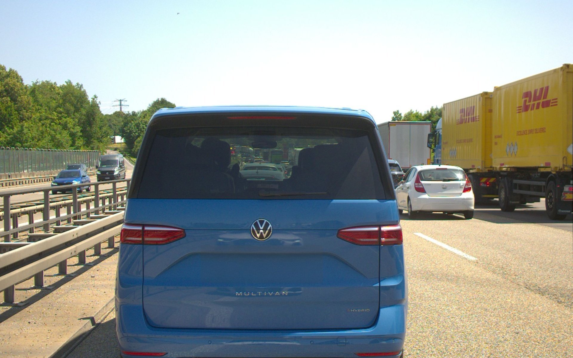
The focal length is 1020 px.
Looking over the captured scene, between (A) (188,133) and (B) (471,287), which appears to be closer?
(A) (188,133)

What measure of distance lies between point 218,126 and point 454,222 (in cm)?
2019

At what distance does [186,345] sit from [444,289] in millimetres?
6643

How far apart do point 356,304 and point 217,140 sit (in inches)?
50.8

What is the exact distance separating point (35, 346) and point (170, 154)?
2.55 m

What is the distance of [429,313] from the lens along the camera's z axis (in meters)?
10.3

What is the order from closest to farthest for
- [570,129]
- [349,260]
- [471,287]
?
[349,260] → [471,287] → [570,129]

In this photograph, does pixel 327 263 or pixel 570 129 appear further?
pixel 570 129

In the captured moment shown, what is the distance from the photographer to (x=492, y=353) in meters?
8.33

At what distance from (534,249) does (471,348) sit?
1006cm

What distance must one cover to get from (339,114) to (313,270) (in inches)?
40.2

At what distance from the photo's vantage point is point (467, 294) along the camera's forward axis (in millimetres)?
11766

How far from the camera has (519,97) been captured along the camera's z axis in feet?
103

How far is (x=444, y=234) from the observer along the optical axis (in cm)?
2144

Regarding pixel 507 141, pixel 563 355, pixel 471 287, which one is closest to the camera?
pixel 563 355

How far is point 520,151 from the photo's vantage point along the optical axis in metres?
31.2

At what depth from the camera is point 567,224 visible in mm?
25089

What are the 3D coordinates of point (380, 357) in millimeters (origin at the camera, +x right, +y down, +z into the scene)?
(573, 1086, 6134)

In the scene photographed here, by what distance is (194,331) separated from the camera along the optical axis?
6.15 m

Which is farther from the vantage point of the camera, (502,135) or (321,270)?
(502,135)

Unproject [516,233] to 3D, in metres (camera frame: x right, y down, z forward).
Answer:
(4.98, 1.23, 21.98)

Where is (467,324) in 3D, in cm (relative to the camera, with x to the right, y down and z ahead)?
(172, 140, 965)

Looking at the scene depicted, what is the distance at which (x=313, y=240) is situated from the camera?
6.12 m
